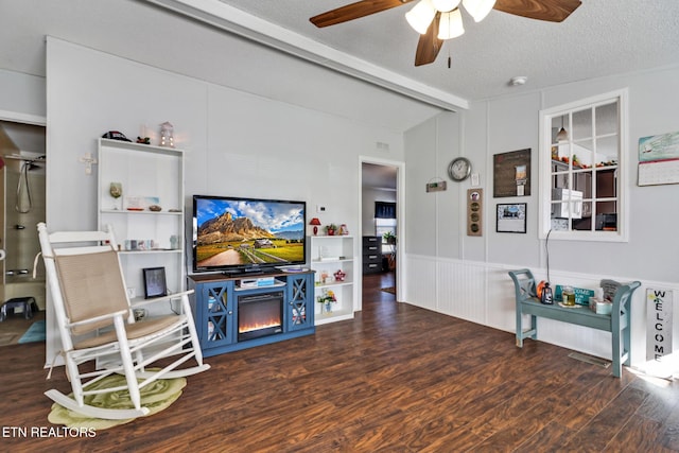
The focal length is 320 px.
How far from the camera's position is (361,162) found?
14.9ft

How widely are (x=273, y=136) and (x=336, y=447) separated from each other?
313 cm

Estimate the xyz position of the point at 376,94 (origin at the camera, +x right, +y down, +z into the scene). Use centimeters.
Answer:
(44, -159, 391)

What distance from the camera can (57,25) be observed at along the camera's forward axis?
2.51 m

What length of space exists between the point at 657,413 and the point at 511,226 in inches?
77.8

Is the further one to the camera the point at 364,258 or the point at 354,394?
the point at 364,258

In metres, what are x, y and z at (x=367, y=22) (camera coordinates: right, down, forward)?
(0.22, -1.61, 2.55)

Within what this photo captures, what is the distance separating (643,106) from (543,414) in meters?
2.69

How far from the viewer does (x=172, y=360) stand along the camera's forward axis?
9.34ft

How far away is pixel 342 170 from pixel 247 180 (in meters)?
1.34

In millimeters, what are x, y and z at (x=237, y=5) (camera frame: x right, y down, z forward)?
(-747, -1610, 2361)

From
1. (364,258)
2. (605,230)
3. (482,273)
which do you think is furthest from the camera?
(364,258)

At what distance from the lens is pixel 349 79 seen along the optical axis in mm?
3537

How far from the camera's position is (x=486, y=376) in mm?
2572

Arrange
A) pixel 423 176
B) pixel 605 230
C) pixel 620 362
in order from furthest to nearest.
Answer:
pixel 423 176 > pixel 605 230 > pixel 620 362

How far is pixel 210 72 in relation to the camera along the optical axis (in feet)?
10.5

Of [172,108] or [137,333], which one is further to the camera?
[172,108]

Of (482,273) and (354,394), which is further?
(482,273)

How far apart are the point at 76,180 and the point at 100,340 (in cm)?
149

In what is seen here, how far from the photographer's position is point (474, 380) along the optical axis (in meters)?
2.50

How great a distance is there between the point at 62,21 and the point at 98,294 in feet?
6.89

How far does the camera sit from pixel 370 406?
2131 mm

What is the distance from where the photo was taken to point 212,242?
3.17 metres
